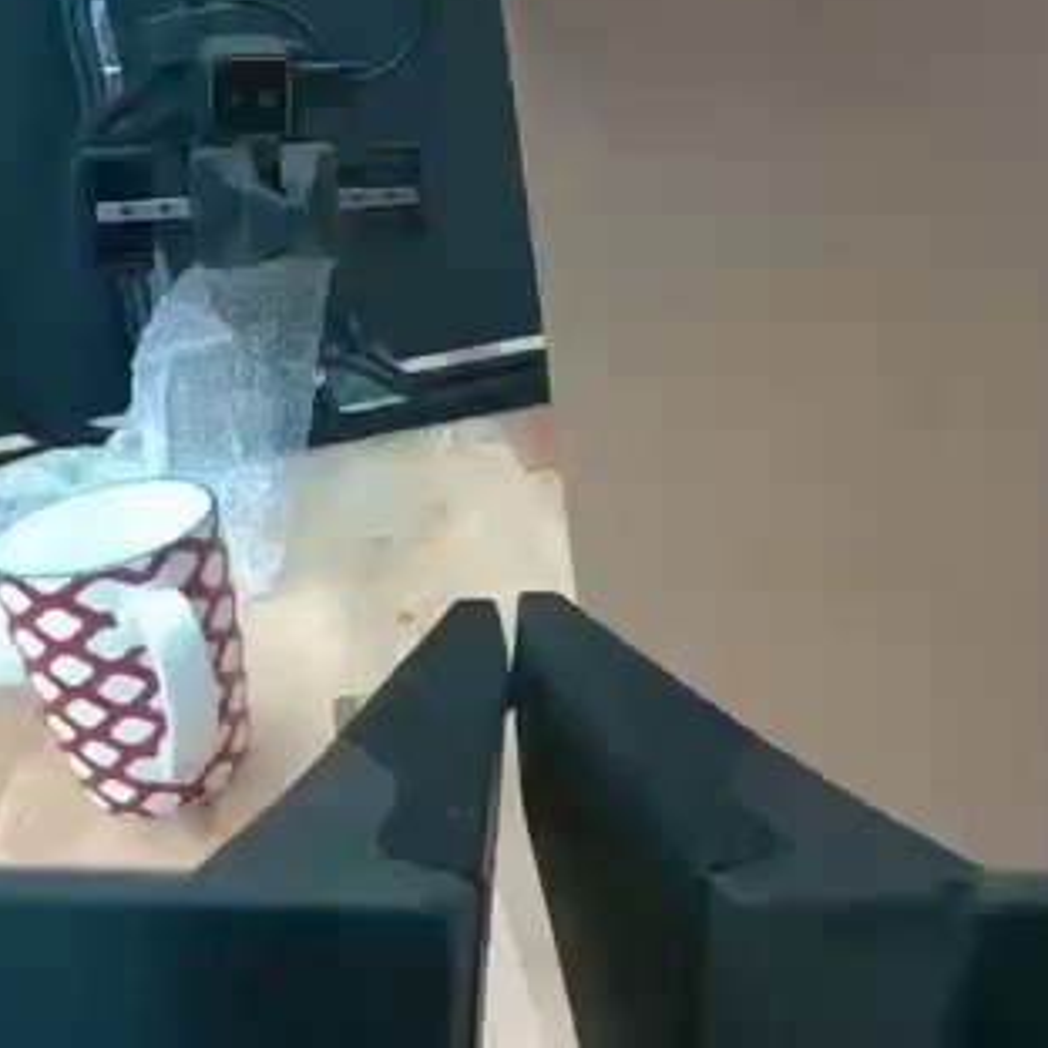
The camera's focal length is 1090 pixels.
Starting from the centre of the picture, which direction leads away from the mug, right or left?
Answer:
right
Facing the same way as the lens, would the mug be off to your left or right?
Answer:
left
